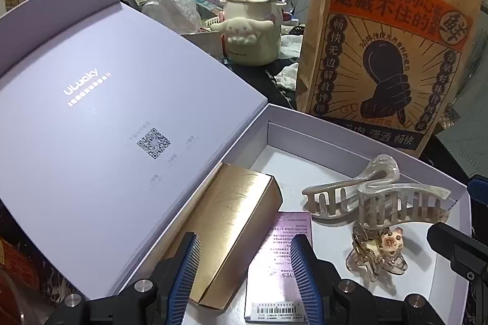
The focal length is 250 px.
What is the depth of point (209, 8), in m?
0.491
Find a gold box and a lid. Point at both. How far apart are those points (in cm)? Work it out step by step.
Gold box: pixel (233, 228), depth ≈ 15.7 cm
Lid: pixel (84, 129), depth ≈ 14.9 cm
Difference in the image plane ≈ 12.9 cm
Depth difference = 15.7 - 14.9 = 0.8 cm
Straight-line distance = sqrt(difference in the image plane^2 + depth difference^2) = sqrt(12.9^2 + 0.8^2) = 12.9 cm
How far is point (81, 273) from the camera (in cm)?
11.9
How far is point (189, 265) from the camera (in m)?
0.099
